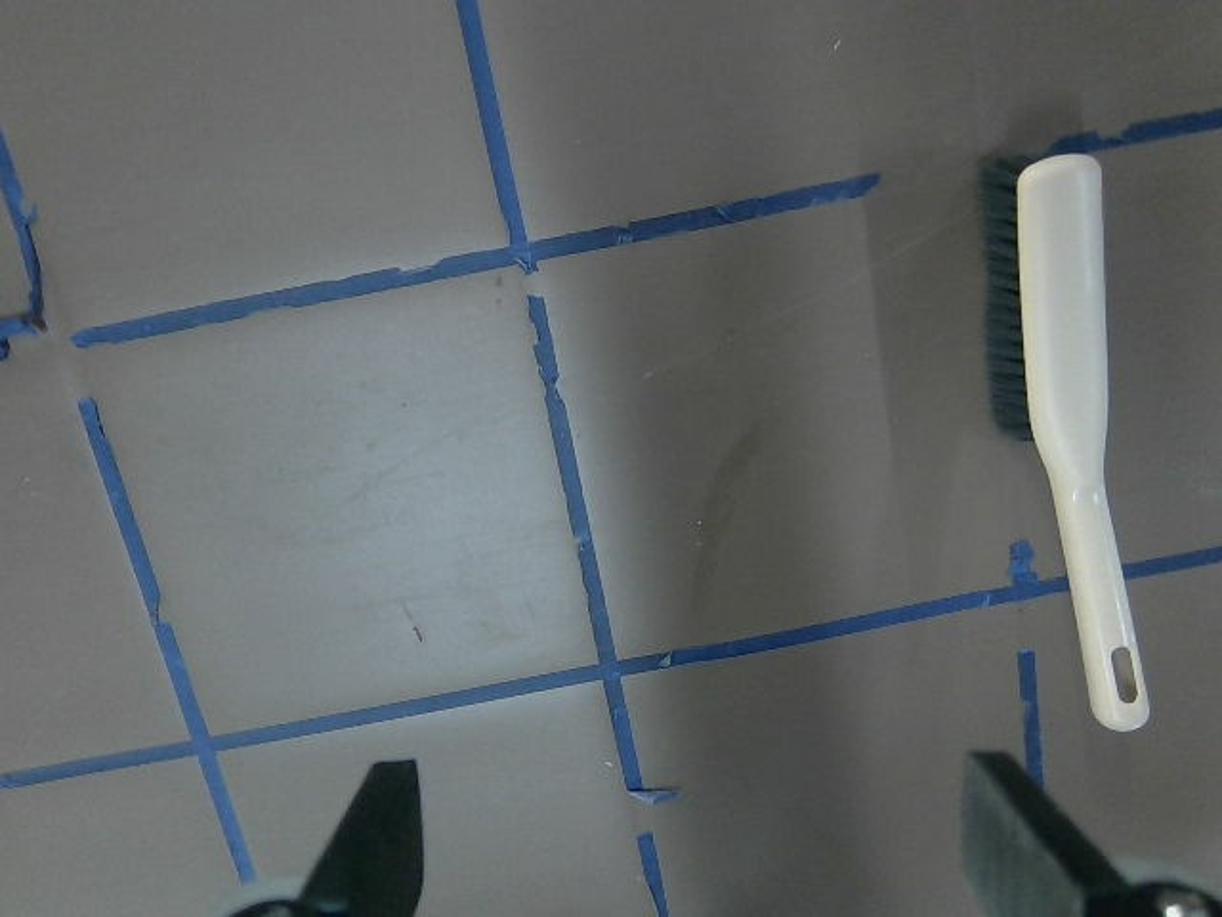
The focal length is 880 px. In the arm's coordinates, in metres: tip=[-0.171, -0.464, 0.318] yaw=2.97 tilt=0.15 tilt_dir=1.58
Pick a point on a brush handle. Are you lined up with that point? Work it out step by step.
Brush handle: pixel (1062, 297)
Where the gripper would land: (623, 419)
Offset right in the image: about 0.207 m
Offset up in the image: about 0.067 m
Image right, in the arm's axes = (cos(yaw), sin(yaw)) = (cos(2.97), sin(2.97)) = (-0.985, 0.171)
Image up, in the arm's axes = (-sin(yaw), cos(yaw)) = (-0.171, -0.985)
Move = offset right * image right + offset up * image up = 0.207 * (-0.985, 0.171) + 0.067 * (-0.171, -0.985) = (-0.215, -0.031) m
New position = tip + move = (-0.171, -0.464) + (-0.215, -0.031) = (-0.386, -0.495) m
Length of the move = sqrt((-0.215)^2 + (-0.031)^2) = 0.217 m
Lined up (within 0.02 m)? 0.217 >= 0.02, so no
